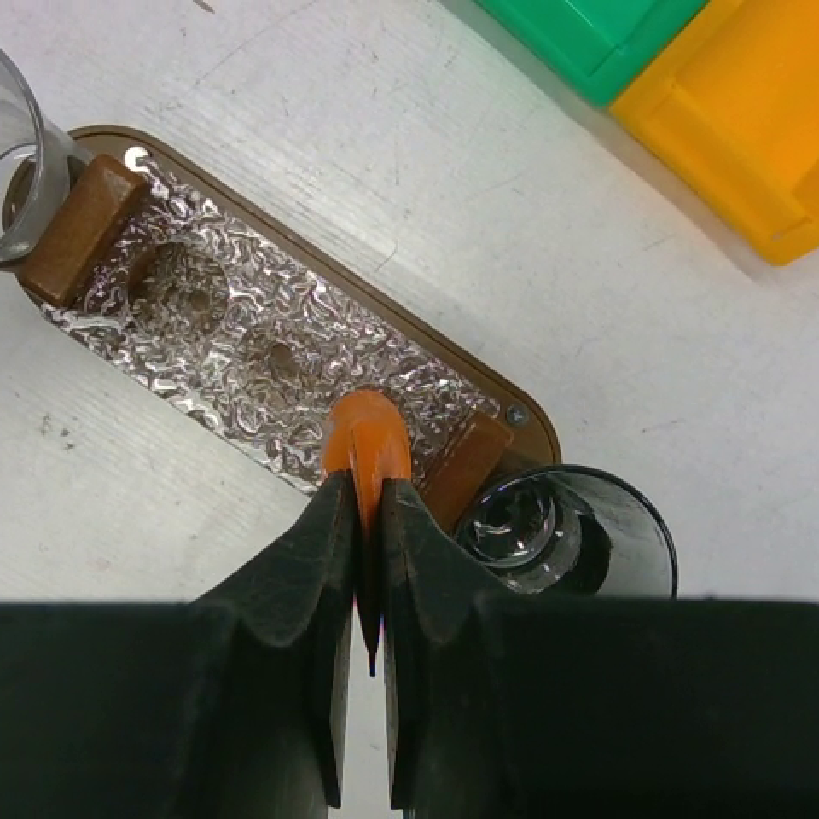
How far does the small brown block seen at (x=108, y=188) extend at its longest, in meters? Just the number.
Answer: 0.057
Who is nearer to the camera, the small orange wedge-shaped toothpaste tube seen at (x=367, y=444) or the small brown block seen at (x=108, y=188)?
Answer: small orange wedge-shaped toothpaste tube
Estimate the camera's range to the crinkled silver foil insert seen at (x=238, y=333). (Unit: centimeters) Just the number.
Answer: 26.3
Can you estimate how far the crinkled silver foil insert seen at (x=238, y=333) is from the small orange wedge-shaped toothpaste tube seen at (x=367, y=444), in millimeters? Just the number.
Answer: 126
